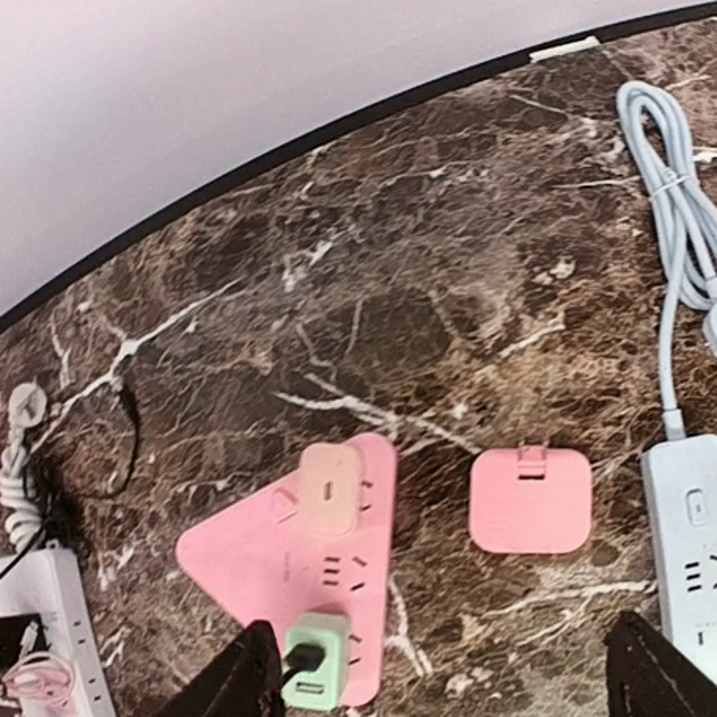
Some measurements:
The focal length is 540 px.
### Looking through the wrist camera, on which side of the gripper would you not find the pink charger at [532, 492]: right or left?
left

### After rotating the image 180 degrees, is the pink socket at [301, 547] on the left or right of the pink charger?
right

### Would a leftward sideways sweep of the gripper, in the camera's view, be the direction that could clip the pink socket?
yes

